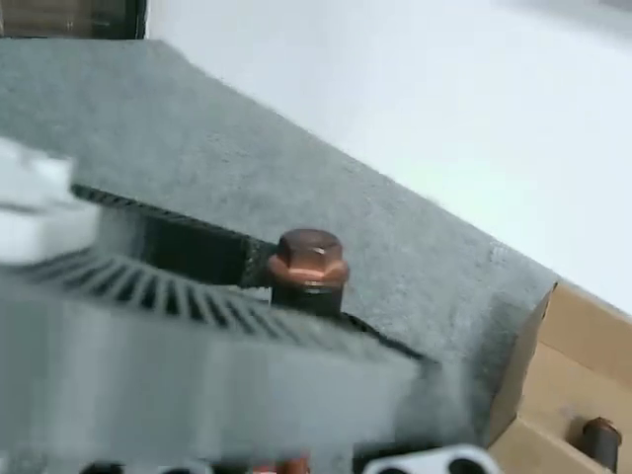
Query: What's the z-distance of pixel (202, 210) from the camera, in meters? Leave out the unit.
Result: 0.360
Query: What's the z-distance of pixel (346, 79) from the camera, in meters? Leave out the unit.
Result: 0.510
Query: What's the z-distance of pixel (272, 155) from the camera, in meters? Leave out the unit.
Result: 0.480
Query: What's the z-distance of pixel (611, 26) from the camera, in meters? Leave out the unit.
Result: 0.356
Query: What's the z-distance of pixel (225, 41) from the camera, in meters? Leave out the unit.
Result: 0.596
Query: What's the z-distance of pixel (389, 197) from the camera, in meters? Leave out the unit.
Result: 0.475
